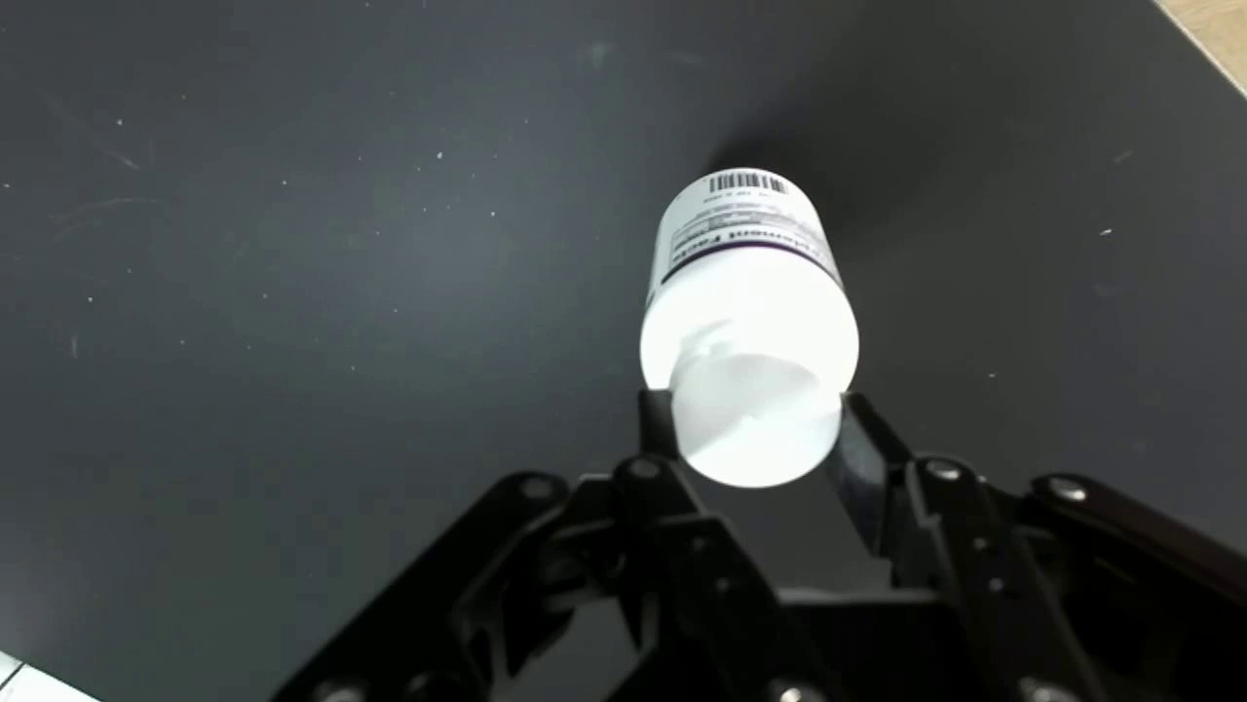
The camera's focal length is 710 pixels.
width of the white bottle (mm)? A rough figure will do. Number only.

52

